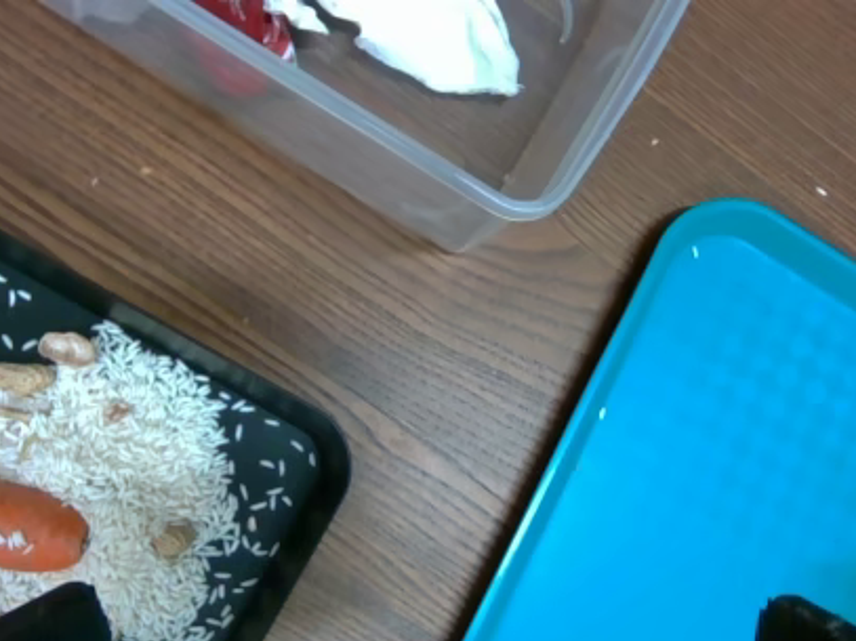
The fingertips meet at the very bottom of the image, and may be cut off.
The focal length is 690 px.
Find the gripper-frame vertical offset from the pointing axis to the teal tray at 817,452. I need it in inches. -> 4.6 down
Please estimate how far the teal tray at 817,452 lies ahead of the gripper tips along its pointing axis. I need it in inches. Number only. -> 9.0
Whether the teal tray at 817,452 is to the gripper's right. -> yep
